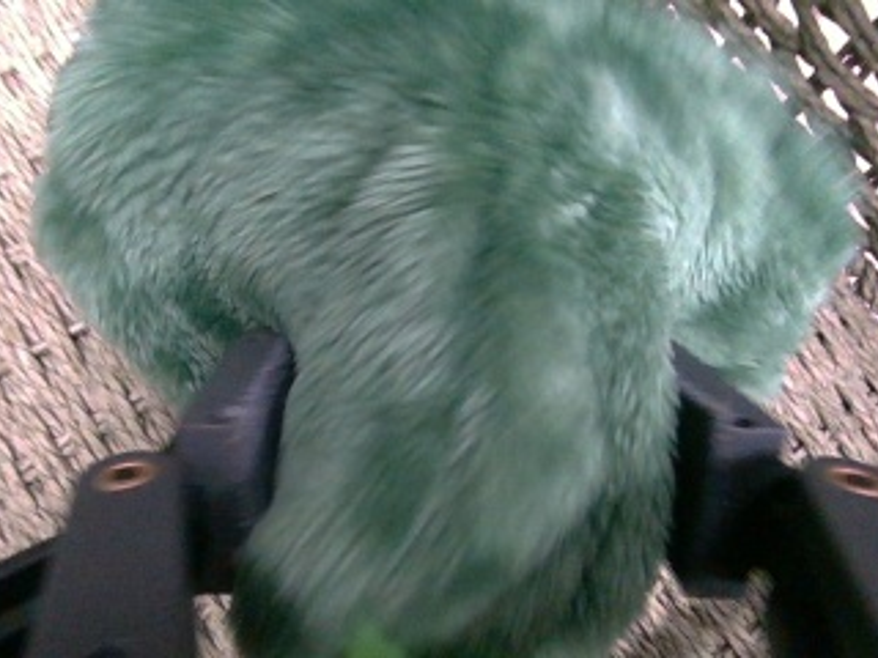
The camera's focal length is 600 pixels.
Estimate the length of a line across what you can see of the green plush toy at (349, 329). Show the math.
Real span ≈ 13.7 cm
Edge pixels: (100, 329), (805, 329)
Span in pixels = 805 - 100 = 705 px
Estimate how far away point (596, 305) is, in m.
0.08
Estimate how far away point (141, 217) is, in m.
0.10
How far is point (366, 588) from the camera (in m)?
0.07
